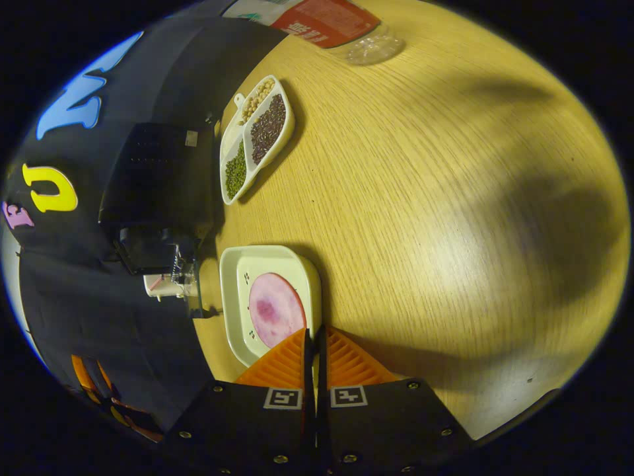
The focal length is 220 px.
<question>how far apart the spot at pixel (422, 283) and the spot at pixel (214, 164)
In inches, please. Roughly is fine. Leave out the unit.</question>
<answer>15</answer>
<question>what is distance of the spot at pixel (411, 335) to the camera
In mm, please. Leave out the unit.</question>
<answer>92</answer>
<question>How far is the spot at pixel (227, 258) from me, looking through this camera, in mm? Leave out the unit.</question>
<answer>218</answer>
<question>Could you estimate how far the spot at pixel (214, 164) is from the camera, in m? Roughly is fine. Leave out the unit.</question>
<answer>0.33</answer>
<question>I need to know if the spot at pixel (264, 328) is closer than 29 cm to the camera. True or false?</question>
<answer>true</answer>
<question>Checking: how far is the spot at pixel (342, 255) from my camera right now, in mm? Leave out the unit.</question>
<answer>129</answer>
